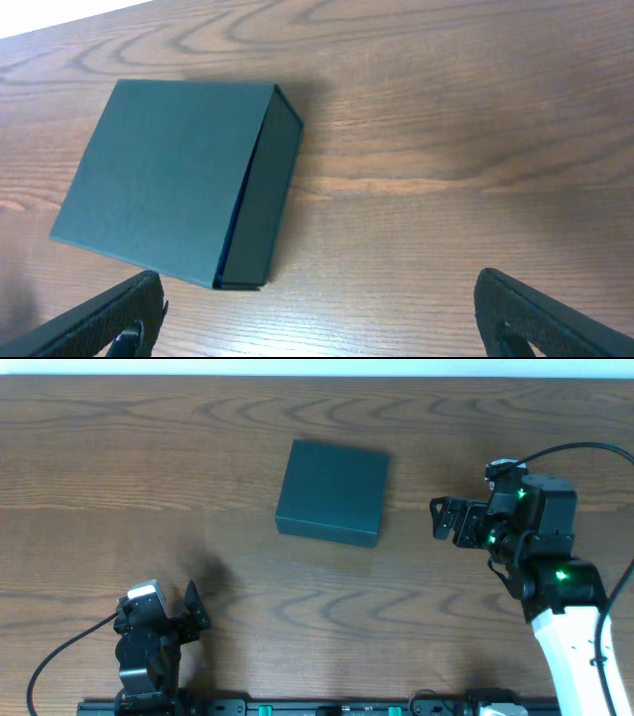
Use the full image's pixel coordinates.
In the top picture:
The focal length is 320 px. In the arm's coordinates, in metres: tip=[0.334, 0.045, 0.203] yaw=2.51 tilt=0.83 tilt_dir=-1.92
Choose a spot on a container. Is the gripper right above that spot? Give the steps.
Container: pixel (164, 172)
Going straight down, the gripper lands at: (384, 297)
Gap right in the picture ≈ -0.179 m
Gap up in the picture ≈ 0.102 m
Picture right, in the arm's axes = (cos(yaw), sin(yaw)) = (cos(2.51), sin(2.51)) = (-0.807, 0.590)
Picture up, in the arm's axes = (-sin(yaw), cos(yaw)) = (-0.590, -0.807)
Move = gap right × picture right + gap up × picture up = -0.179 × (-0.807, 0.590) + 0.102 × (-0.590, -0.807) = (0.084, -0.188) m
New position = tip + move = (0.334, 0.045) + (0.084, -0.188) = (0.418, -0.143) m
Length of the move = √(0.084² + (-0.188)²) = 0.206 m
Lined up (within 0.02 m)? 0.206 ≥ 0.02, so no
